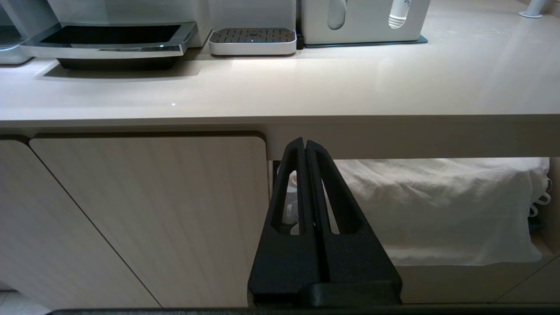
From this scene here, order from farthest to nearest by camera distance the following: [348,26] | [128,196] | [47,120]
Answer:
1. [348,26]
2. [128,196]
3. [47,120]

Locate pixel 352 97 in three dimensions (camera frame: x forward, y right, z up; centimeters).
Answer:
(49.2, 12.5, 11.1)

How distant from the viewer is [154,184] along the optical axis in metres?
0.55

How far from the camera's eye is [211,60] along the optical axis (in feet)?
1.99

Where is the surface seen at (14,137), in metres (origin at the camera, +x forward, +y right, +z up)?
(0.484, -0.449, 0.043)

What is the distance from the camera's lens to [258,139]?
473 millimetres

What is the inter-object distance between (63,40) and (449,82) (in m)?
0.74

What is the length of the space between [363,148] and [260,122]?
18.9cm

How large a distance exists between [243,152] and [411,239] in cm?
60.1

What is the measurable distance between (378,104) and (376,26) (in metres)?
0.27

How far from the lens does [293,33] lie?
25.26 inches

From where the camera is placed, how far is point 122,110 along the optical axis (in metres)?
0.47

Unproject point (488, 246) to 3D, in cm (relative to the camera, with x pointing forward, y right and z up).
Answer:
(80.2, 59.1, -23.8)

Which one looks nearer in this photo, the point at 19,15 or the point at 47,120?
the point at 47,120

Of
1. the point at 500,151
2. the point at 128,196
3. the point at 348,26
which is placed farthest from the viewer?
the point at 348,26

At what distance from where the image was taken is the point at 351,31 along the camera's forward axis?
0.64 meters

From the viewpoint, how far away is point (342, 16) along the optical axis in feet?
2.03

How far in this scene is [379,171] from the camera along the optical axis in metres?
0.80

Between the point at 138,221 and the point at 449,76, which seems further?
the point at 138,221

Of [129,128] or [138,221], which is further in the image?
[138,221]

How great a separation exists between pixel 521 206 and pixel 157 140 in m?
0.92

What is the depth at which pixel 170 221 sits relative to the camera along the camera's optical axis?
64.1cm

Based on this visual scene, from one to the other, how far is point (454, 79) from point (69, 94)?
710mm
